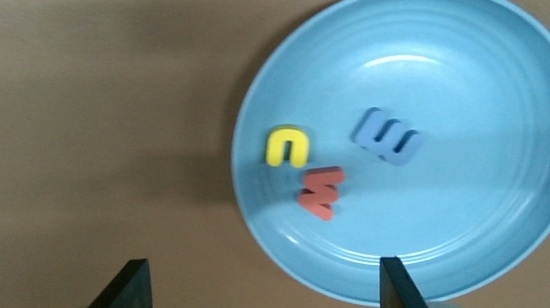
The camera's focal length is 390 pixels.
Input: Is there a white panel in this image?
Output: No
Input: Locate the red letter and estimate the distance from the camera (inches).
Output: (322, 192), 9.5 inches
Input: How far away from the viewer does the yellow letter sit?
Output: 8.9 inches
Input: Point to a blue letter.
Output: (388, 135)
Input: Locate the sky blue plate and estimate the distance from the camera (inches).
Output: (490, 211), 9.7 inches
